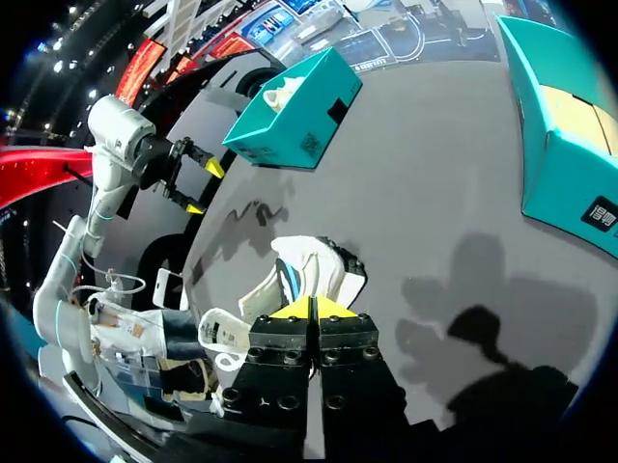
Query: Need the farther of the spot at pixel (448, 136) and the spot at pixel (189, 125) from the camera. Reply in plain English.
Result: The spot at pixel (189, 125), by depth.
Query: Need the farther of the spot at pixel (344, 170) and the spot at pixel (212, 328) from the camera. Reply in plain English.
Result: The spot at pixel (344, 170), by depth.
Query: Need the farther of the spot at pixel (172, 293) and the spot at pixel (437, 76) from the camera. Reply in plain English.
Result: The spot at pixel (172, 293), by depth.
